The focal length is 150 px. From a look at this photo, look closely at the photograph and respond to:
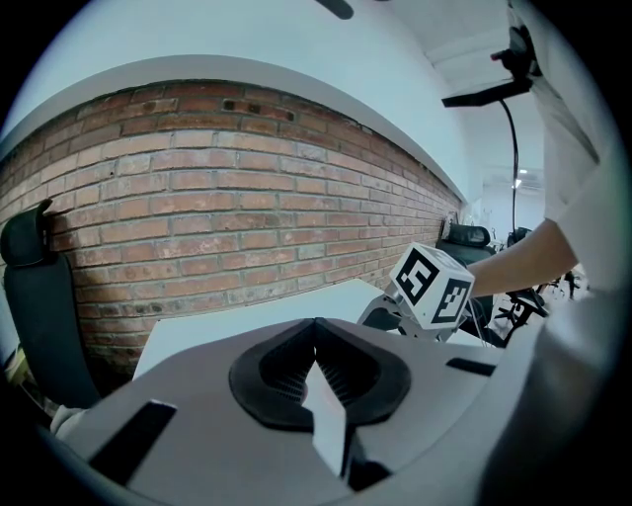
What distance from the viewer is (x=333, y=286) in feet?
2.094

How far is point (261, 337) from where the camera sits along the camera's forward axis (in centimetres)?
8.2

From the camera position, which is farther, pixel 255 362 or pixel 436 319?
pixel 436 319

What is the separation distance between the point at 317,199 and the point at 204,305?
0.519m

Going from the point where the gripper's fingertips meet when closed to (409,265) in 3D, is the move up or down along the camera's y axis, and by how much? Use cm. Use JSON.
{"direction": "up", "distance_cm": 3.5}

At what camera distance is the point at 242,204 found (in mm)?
396

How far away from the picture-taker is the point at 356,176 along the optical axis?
586 millimetres

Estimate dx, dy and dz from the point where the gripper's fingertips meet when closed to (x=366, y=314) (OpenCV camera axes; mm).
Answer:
(86, 62, 136)

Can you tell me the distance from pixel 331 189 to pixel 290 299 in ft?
1.436

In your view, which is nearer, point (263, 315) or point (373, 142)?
point (263, 315)

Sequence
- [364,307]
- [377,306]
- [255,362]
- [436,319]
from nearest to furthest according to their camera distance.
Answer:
[255,362] → [436,319] → [377,306] → [364,307]

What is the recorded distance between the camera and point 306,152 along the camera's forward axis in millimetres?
454

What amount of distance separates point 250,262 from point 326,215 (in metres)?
0.314

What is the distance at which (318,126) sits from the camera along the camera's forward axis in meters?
0.449

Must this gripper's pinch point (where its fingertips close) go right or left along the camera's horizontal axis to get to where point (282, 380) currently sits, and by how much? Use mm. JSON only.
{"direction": "left", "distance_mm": 27}

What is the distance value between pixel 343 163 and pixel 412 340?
616 millimetres

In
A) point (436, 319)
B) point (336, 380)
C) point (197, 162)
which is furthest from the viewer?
point (197, 162)

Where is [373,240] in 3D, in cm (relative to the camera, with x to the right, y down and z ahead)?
(30.1, -5.0, 72.4)

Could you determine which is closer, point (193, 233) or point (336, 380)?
point (336, 380)

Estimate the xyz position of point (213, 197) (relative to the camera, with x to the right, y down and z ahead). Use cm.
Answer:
(-27.5, -14.7, 35.2)

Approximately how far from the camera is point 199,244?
358 mm

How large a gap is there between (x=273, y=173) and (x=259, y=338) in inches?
17.92

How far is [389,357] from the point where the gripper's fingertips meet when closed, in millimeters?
59

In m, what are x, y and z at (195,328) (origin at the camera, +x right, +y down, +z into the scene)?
(-0.335, 0.220, 0.325)

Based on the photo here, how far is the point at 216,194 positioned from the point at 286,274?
336 mm

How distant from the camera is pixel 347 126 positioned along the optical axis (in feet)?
1.649

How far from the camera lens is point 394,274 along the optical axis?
0.189 metres
